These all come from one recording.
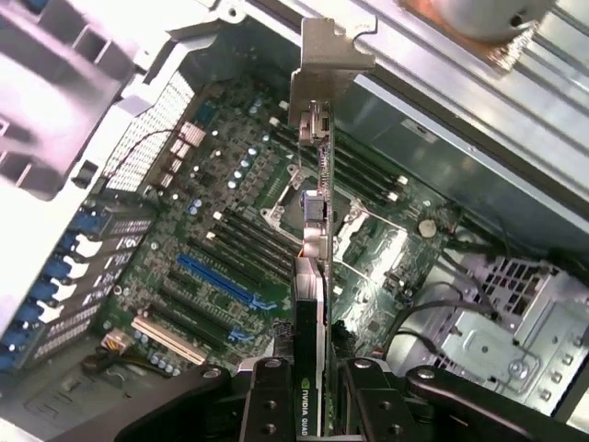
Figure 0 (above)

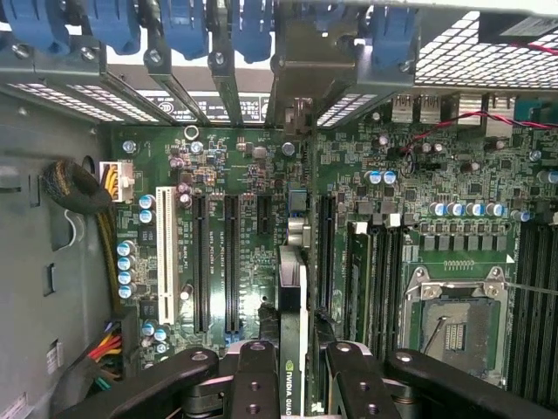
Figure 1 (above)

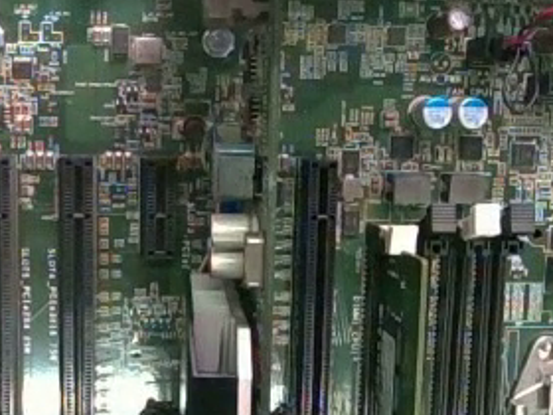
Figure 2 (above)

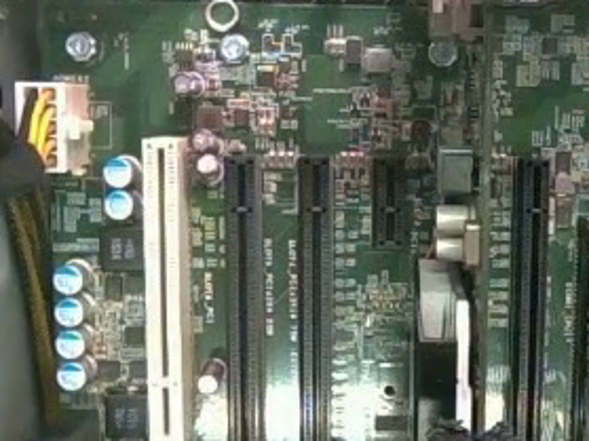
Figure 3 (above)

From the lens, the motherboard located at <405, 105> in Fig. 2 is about 8.3 in away.
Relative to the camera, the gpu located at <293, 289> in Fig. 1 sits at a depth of 5.2 in.
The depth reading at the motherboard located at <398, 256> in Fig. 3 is 9.5 in.
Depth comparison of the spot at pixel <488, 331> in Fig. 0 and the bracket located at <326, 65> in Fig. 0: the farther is the spot at pixel <488, 331> in Fig. 0.
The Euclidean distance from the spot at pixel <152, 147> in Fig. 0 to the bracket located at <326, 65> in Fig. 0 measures 10.2 in.
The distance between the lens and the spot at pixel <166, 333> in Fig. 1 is 8.9 in.
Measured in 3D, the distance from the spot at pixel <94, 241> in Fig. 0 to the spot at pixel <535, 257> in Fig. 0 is 17.0 in.
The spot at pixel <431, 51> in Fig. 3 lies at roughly 9.1 in from the camera.
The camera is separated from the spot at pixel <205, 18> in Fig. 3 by 9.3 in.
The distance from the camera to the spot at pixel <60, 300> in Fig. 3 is 9.6 in.
